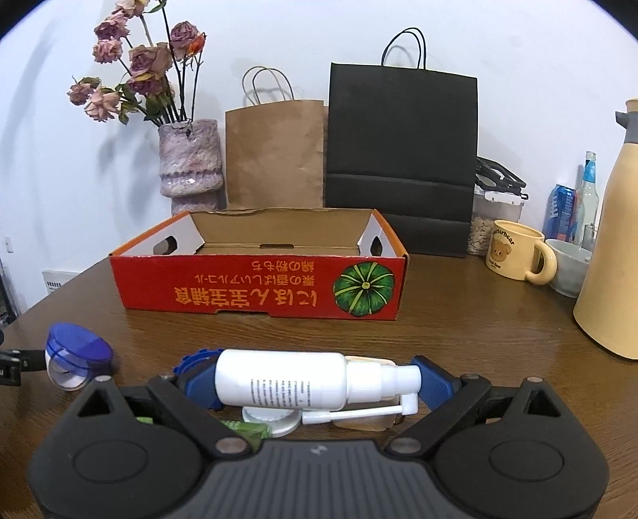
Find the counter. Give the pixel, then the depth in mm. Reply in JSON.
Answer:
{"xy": [478, 331], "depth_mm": 281}

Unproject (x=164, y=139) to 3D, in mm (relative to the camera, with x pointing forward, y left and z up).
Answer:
(454, 297, 282)

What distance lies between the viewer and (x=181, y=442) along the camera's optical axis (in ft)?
0.172

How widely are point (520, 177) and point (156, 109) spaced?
768mm

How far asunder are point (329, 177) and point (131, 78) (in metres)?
0.400

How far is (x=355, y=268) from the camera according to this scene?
0.273 meters

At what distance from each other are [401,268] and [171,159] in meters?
0.462

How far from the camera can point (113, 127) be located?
565 millimetres

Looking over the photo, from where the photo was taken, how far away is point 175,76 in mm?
446

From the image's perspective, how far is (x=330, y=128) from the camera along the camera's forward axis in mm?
433

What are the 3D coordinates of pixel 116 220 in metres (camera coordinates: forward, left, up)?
(0.686, 0.582, 0.194)

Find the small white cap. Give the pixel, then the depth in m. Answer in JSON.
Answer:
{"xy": [271, 418], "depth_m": 0.155}

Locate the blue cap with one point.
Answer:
[197,357]

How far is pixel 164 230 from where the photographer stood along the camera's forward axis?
39.7cm

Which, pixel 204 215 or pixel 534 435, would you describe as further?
pixel 204 215

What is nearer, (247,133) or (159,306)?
(159,306)

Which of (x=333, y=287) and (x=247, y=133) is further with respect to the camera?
(x=247, y=133)

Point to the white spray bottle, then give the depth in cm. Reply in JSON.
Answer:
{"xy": [287, 385], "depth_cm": 11.4}

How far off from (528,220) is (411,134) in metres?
0.363

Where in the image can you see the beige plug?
(370, 420)

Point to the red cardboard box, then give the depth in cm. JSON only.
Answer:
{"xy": [259, 288], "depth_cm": 28.7}

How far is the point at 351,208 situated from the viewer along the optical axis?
1.538 ft

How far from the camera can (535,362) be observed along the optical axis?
0.229 meters
